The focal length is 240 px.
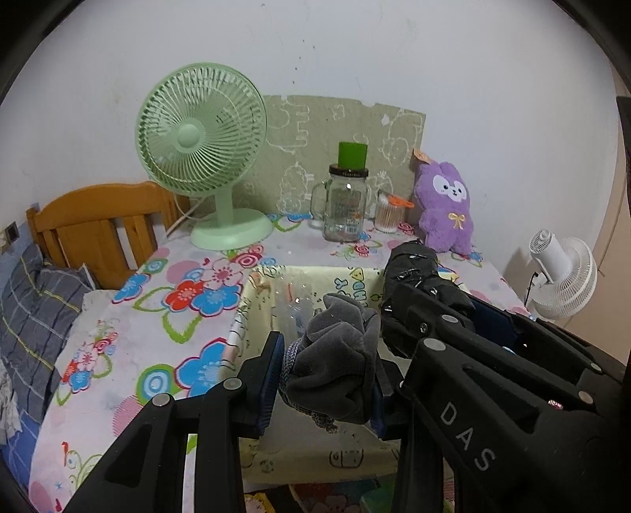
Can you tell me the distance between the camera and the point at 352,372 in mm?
79

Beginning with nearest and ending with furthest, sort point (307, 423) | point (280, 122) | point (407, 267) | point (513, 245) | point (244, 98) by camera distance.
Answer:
point (407, 267), point (307, 423), point (244, 98), point (280, 122), point (513, 245)

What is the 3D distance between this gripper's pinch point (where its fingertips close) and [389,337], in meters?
0.04

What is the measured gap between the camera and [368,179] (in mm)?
523

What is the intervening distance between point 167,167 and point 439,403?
1.310ft

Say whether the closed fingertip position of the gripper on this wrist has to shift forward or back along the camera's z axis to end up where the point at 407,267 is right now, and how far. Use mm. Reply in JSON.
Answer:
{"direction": "forward", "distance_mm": 23}

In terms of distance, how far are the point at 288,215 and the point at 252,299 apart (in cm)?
40.5

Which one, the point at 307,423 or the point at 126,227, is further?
the point at 126,227

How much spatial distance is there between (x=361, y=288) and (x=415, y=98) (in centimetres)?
48.6

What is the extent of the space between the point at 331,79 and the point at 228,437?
570 millimetres

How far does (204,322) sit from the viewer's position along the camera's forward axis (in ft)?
0.89

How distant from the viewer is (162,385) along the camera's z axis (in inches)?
7.55

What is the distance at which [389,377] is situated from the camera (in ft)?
0.27

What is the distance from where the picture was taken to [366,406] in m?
0.08

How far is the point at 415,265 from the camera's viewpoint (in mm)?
153

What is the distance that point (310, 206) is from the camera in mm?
556

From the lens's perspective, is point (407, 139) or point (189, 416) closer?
point (189, 416)

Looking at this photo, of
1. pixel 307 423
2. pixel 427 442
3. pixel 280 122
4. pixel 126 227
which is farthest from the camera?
pixel 126 227

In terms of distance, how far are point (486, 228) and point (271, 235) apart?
60.5cm

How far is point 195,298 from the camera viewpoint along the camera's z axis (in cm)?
30.4

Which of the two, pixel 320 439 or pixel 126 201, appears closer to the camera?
pixel 320 439

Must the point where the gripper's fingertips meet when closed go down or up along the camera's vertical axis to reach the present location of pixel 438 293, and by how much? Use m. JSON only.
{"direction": "up", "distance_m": 0.025}

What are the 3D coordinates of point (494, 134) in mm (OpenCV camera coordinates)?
(462, -370, 426)

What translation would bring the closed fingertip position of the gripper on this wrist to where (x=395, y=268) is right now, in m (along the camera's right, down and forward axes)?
(0.053, -0.040, 0.028)

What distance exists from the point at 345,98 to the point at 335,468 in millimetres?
572

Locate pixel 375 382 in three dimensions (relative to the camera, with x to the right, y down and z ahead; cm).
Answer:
(2.1, 3.8, 8.0)

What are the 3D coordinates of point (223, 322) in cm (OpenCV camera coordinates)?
(-11.4, 5.6, 27.3)
